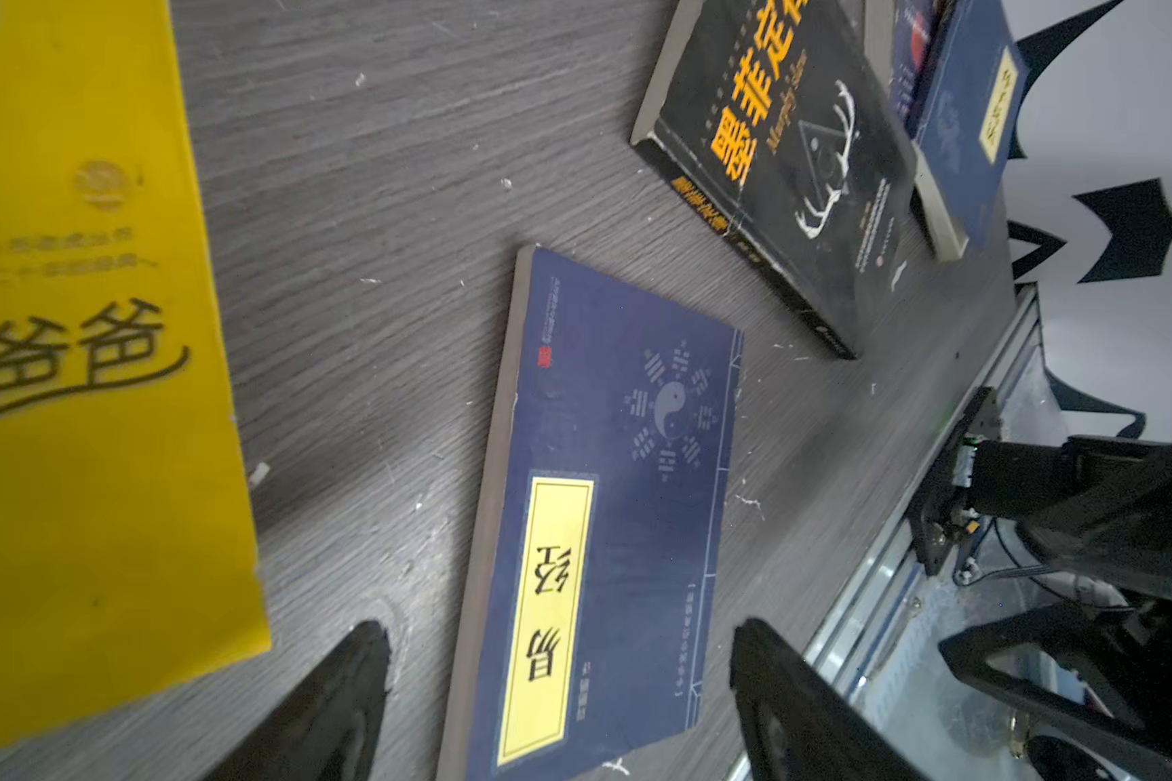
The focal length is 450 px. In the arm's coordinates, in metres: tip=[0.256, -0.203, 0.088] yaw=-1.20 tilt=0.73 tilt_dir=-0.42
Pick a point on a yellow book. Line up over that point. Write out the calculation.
Yellow book: at (51, 353)
Spot straight below the gripper: (436, 551)
Offset right in the image ≈ -0.088 m
Offset up in the image ≈ 0.059 m
Image right, in the arm's axes = (cos(yaw), sin(yaw)) = (cos(-1.20), sin(-1.20)) = (0.362, -0.932)
Image up, in the arm's axes = (-sin(yaw), cos(yaw)) = (0.932, 0.362)
Move = offset right × image right + offset up × image up = -0.088 × (0.362, -0.932) + 0.059 × (0.932, 0.362) = (0.023, 0.103) m
Target = tip + move = (0.256, -0.203) + (0.023, 0.103) = (0.279, -0.100) m
Distance to move = √(0.023² + 0.103²) = 0.106 m
Already lined up (within 0.02 m)? 0.106 ≥ 0.02, so no
